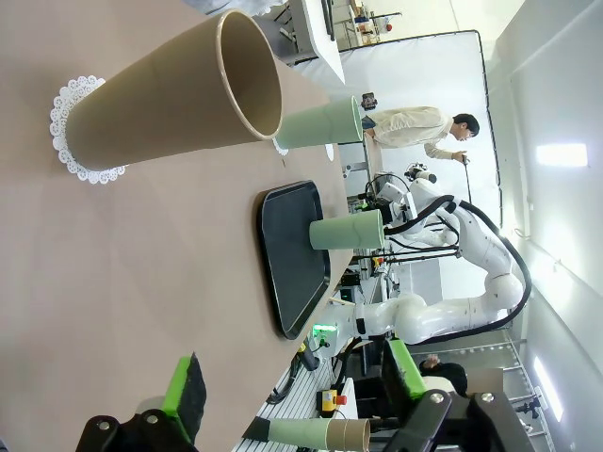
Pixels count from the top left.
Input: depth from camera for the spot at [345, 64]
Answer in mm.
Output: 3361 mm
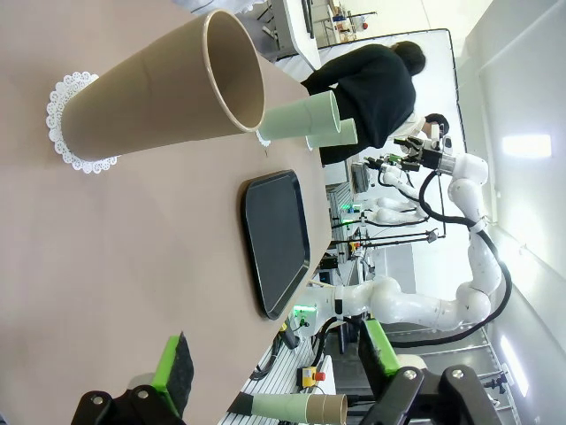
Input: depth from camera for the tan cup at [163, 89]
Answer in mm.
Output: 172 mm
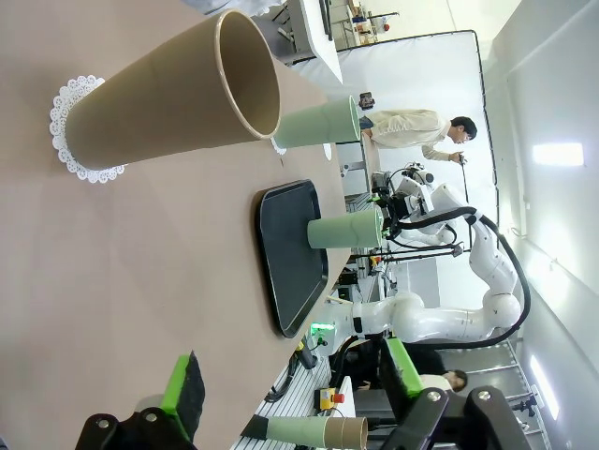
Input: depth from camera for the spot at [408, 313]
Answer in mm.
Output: 1002 mm
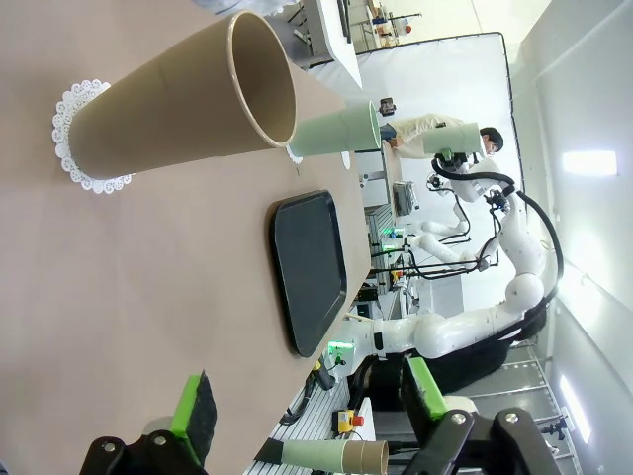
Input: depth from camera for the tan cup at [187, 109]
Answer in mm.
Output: 175 mm
